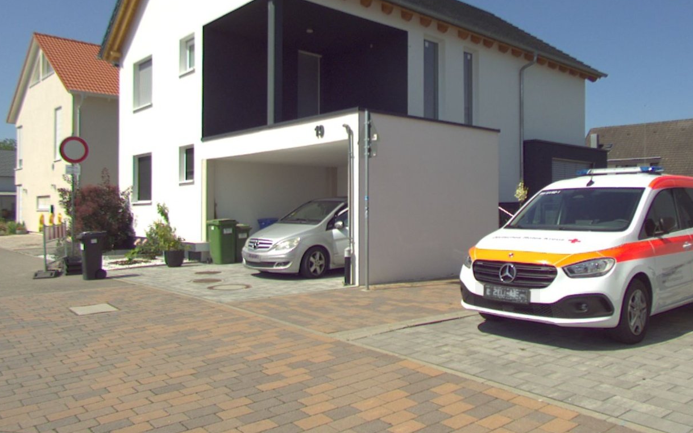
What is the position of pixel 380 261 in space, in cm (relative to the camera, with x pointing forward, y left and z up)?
(1025, -62, -78)

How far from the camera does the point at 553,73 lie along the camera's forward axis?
1955 cm

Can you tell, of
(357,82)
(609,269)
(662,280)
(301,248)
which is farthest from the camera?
(357,82)

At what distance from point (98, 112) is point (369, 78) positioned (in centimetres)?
1326

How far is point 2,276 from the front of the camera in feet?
42.2

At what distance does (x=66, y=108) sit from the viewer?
23426 mm

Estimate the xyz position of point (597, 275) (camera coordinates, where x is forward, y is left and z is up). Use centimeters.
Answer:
(531, -237, -54)

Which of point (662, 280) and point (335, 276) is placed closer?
point (662, 280)

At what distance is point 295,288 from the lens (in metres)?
9.93

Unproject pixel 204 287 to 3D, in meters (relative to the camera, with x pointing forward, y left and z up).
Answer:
(10.14, 2.51, -1.22)

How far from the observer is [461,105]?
16162 mm

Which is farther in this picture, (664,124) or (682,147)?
(664,124)

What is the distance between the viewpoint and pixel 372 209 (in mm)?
9916

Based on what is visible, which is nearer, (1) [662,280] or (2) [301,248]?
(1) [662,280]

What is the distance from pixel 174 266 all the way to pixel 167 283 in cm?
271

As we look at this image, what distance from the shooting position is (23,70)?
27.5 m

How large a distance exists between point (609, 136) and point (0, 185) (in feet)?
208

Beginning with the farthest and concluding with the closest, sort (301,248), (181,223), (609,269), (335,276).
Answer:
1. (181,223)
2. (335,276)
3. (301,248)
4. (609,269)

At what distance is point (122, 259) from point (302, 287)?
7.68m

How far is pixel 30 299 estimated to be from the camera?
9282 millimetres

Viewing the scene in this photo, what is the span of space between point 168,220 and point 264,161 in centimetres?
367

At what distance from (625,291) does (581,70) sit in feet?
55.1

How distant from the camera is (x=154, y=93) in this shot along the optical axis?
16629 millimetres
